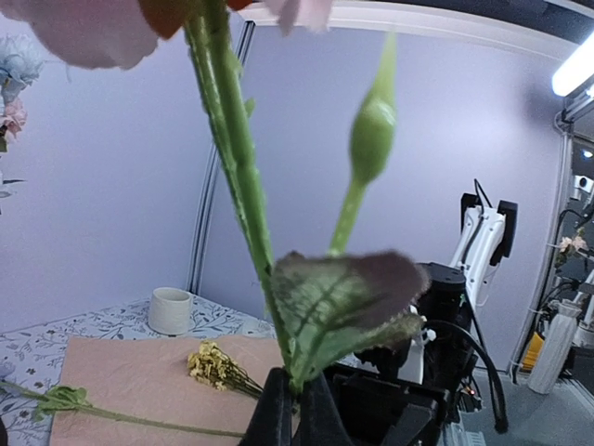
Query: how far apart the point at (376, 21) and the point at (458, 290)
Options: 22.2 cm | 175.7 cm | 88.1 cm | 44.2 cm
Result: 88.1 cm
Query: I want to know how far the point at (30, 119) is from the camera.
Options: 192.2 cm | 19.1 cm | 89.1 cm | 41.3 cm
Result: 41.3 cm
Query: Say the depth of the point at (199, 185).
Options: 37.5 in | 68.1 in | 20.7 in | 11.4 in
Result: 37.5 in
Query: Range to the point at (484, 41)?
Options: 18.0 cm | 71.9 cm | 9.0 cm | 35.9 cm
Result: 71.9 cm
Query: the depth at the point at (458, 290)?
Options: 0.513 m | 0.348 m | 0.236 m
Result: 0.236 m
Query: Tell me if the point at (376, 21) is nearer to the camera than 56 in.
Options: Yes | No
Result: Yes
